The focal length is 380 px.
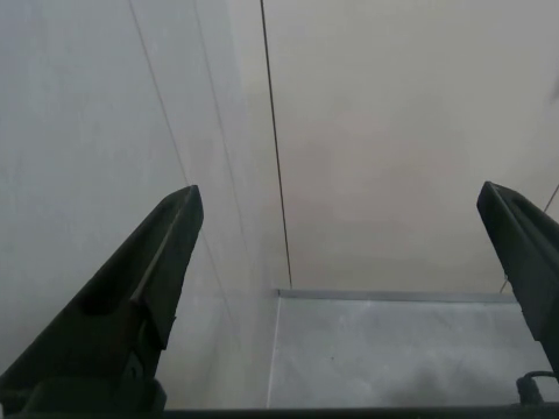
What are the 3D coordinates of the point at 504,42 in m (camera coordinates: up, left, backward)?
(0.199, -0.267, -0.424)

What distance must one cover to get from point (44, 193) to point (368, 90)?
1.358 ft

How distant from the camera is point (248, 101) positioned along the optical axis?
1.690 feet

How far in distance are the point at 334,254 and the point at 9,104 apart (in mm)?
615

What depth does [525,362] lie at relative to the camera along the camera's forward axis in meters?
0.682

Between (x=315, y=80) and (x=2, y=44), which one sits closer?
(x=2, y=44)

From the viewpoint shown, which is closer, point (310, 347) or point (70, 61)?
point (70, 61)

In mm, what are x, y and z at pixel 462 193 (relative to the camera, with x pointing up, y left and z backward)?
(25, -293, -578)

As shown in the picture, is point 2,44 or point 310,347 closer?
point 2,44

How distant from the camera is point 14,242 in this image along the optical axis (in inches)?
5.69

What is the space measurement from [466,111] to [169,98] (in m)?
0.394

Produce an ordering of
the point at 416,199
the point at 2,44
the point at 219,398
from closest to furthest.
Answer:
the point at 2,44, the point at 219,398, the point at 416,199

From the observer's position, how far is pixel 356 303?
791 mm

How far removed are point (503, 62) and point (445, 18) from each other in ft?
0.316

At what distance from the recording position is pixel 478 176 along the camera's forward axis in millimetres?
554

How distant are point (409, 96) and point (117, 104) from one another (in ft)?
1.264

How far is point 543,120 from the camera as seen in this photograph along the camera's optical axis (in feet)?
1.579

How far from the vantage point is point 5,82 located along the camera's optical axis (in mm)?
142

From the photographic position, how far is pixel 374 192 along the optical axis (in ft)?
1.964

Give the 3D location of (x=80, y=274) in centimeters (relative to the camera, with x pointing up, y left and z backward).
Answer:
(-3.0, 9.1, -18.0)

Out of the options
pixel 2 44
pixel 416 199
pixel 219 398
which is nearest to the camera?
pixel 2 44

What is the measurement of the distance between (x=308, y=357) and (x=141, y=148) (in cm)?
59.6

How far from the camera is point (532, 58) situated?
1.415 feet
